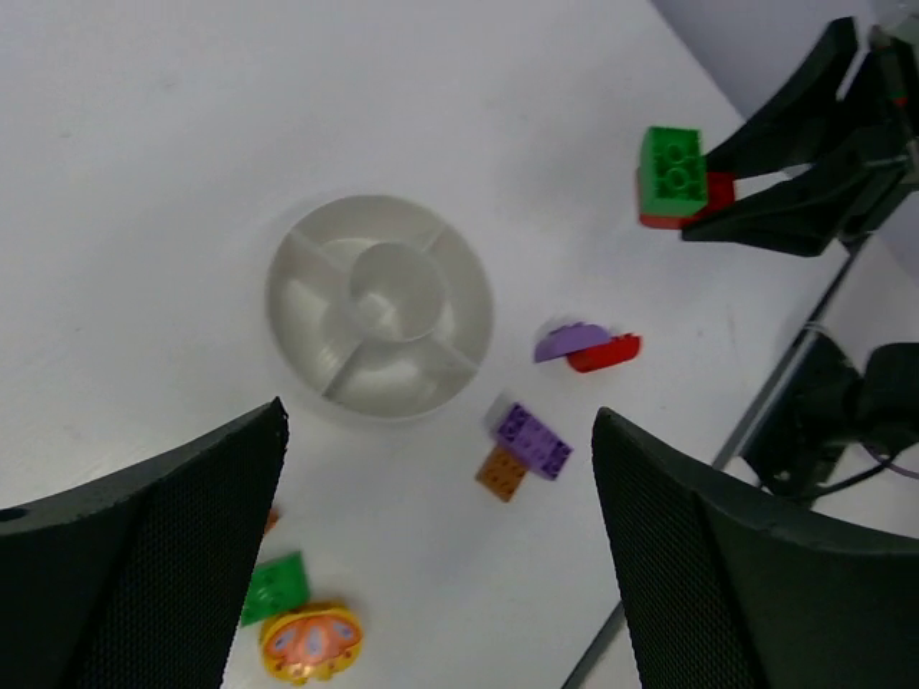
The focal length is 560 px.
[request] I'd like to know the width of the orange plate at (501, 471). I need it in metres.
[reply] 0.035 metres
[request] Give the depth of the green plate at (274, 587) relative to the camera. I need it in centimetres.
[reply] 36.2 centimetres
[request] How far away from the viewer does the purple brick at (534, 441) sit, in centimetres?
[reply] 44.3 centimetres
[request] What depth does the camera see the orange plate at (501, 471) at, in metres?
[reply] 0.448 metres
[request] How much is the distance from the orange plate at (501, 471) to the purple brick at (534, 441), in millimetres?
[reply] 36 millimetres
